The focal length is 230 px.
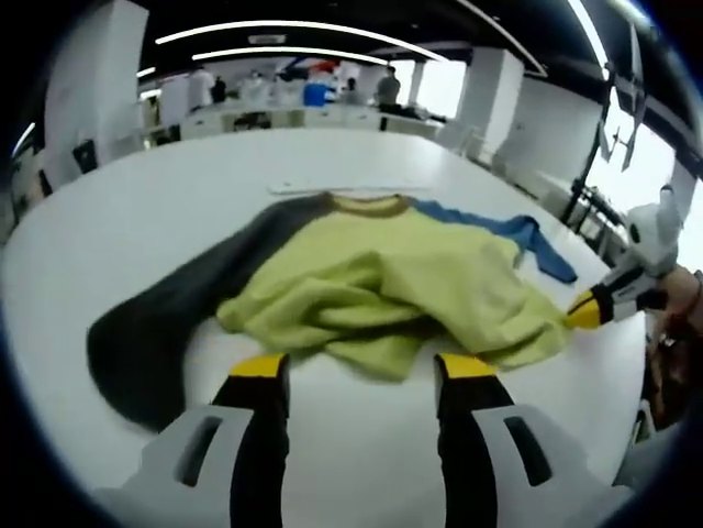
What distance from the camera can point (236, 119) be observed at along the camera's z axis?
3450 mm

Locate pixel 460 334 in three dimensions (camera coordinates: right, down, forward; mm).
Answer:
(70, 53, 145)

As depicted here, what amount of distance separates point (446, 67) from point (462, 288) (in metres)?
6.155

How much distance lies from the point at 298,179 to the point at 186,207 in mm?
191

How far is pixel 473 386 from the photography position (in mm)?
73

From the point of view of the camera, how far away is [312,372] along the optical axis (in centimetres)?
13.8

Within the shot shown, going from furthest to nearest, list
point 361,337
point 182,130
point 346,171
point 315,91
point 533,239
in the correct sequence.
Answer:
point 315,91 > point 182,130 > point 346,171 > point 533,239 > point 361,337

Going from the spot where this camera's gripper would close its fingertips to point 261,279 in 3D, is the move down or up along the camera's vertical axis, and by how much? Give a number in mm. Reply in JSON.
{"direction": "up", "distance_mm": 33}

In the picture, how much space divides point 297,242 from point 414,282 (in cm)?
13.0

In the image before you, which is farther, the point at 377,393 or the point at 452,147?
the point at 452,147

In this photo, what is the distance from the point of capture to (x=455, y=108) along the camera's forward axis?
13.430 feet

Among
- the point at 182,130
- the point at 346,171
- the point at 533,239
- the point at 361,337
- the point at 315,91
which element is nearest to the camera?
the point at 361,337

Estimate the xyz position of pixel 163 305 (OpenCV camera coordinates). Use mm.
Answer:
(-161, 39, 138)

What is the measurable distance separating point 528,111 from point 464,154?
2899mm

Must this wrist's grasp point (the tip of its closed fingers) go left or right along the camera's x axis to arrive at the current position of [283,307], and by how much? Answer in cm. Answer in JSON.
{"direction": "left", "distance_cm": 4.6}

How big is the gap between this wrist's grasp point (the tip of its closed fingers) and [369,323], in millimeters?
32

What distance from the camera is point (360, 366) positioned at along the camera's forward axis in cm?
14.6

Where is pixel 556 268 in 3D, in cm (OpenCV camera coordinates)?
(32.4, 1.8, 28.4)

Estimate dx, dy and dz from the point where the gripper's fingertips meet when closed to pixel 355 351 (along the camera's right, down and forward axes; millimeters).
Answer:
(-1, 13, 27)

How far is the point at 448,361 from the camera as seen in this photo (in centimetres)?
9.2

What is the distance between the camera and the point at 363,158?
0.520 meters

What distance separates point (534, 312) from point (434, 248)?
15.7 centimetres

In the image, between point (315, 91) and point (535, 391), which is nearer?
point (535, 391)

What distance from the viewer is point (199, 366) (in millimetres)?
120

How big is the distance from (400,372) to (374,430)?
45 mm

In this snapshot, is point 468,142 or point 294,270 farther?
point 468,142

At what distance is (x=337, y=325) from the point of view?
0.154 metres
